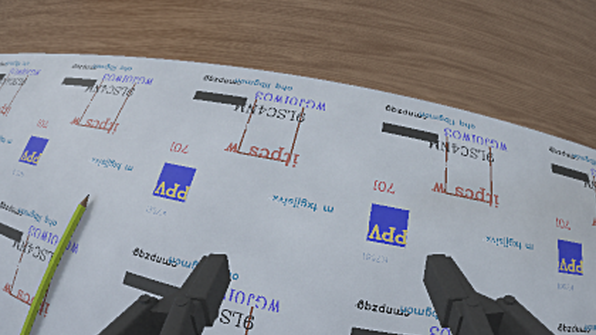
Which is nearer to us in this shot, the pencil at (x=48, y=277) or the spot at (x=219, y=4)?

The nearer one is the pencil at (x=48, y=277).

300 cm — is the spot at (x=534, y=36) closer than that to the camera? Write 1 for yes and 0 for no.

1

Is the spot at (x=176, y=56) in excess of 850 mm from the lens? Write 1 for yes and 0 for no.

1

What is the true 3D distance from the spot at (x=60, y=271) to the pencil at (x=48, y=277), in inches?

Roughly 0.4 in.

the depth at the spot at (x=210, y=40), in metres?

Looks like 1.262 m.

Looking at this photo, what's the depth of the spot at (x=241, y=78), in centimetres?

The spot at (x=241, y=78) sits about 31.0 cm away.

